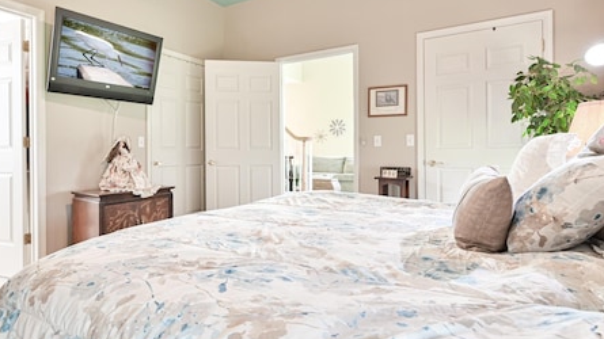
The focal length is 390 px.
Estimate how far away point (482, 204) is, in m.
1.150
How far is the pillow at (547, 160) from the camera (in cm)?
156.4
